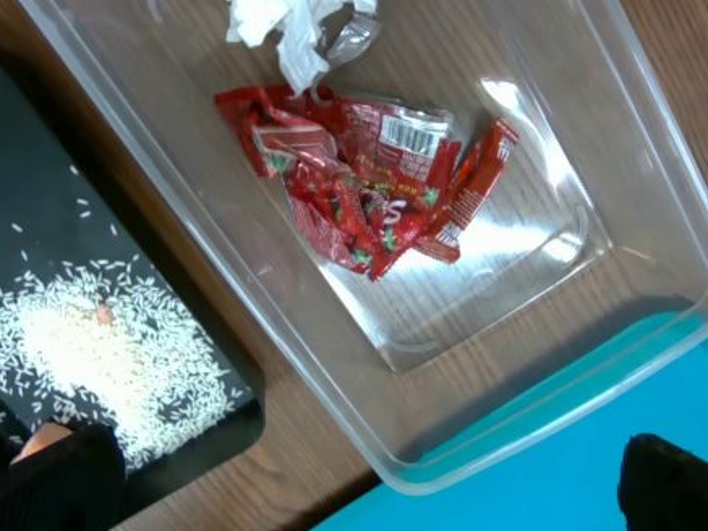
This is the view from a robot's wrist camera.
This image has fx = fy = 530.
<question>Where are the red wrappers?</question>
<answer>In the clear plastic container</answer>
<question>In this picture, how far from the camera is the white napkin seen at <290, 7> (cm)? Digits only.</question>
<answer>23.7</answer>
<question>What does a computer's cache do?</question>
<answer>It keeps frequently used data close at hand so it can be accessed faster.</answer>
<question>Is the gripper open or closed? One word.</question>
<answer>Open</answer>
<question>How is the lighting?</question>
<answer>The light is uneven, with bright glare on the clear plastic and overexposed white grains.</answer>
